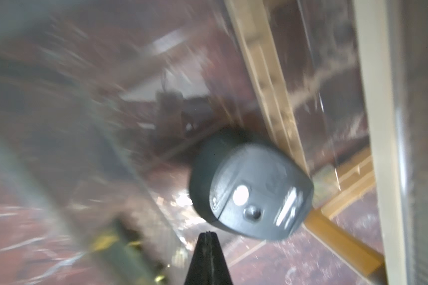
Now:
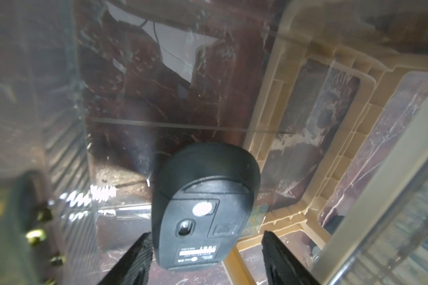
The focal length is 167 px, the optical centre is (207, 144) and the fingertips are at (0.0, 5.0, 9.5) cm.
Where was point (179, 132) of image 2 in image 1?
[203, 141]
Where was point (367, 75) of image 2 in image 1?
out of view
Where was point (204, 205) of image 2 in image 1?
[238, 193]
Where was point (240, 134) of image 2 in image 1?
[255, 111]
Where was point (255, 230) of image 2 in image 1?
[335, 188]
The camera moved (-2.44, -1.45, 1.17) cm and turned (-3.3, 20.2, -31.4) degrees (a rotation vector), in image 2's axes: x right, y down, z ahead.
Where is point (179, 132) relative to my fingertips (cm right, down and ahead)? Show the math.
Match in image 1: (203, 141)
Lens distortion: small
With the camera's turn undone = (203, 141) rotated by (3.3, -20.2, 31.4) degrees = (149, 113)
Parallax in x = 149 - 179 = -30 px
Pixels from centre = 149 - 207 = -58 px
Depth = (focal length × move right - pixels from centre × move ahead) / parallax = (167 × (-2.44) - (-58) × 1.17) / (-30) = (-407.48 - (-67.86)) / (-30) = -339.62 / (-30) = 11.3 cm
Right of the camera = (x - centre x) × depth / focal length = (179 - 207) × 11.3 / 167 = -1.9 cm
Down from the camera = (y - centre y) × depth / focal length = (132 - 144) × 11.3 / 167 = -0.8 cm
Offset = (right, down, depth) - fingertips = (-1.9, -0.8, 11.3) - (0.0, 5.0, 9.5) = (-1.9, -5.8, 1.8) cm
Is that point where the fingertips would close? no
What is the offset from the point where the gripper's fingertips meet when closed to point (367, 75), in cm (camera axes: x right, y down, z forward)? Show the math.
Match in image 1: out of view, so can't triangulate
Estimated depth ≈ 17.5 cm
Right of the camera ≈ 16.8 cm
Down from the camera ≈ -6.8 cm
Offset = (right, down, depth) - fingertips = (16.8, -6.8, 17.5) - (0.0, 5.0, 9.5) = (16.8, -11.8, 8.0) cm
Is that point where the fingertips would close? no
